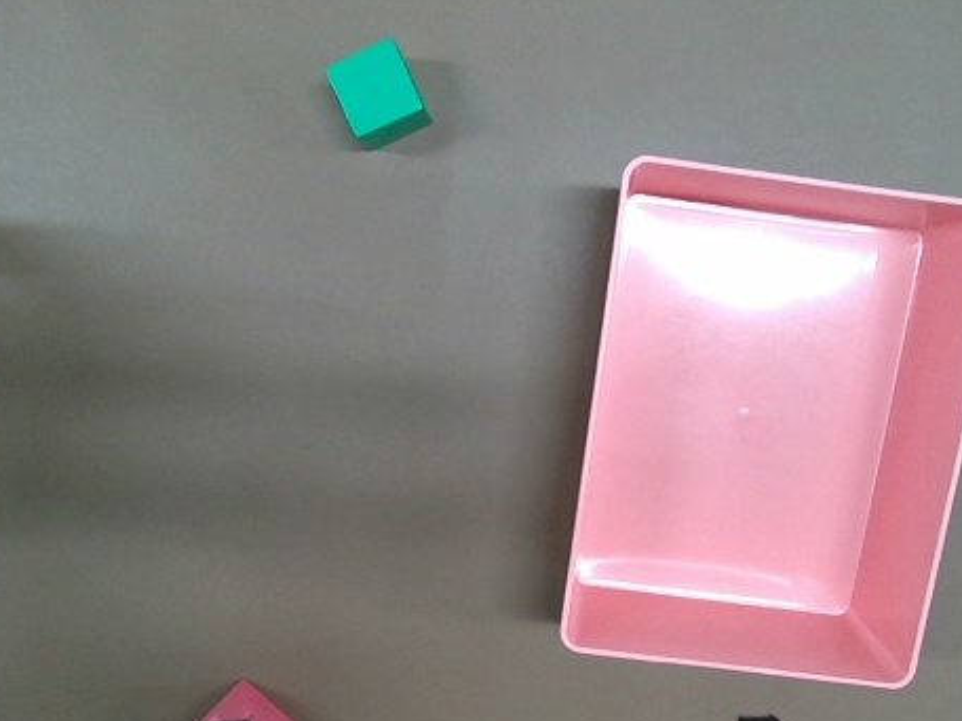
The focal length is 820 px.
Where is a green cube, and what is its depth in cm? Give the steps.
Pixel: (374, 87)
Endpoints: (343, 111), (412, 79)
Apparent size = sqrt((412 - 343)**2 + (111 - 79)**2) = 76 px
Real size ~ 5.0 cm
Distance = focal length * real size / apparent size = 820 * 5.0 / 76 = 53.9 cm
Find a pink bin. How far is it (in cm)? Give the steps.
Pixel: (796, 325)
Endpoints: (594, 401), (960, 451)
Apparent size = sqrt((960 - 594)**2 + (451 - 401)**2) = 369 px
Real size ~ 25.1 cm
Distance = focal length * real size / apparent size = 820 * 25.1 / 369 = 55.8 cm
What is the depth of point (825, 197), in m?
0.524
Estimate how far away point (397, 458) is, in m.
0.623
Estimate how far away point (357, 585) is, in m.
0.642
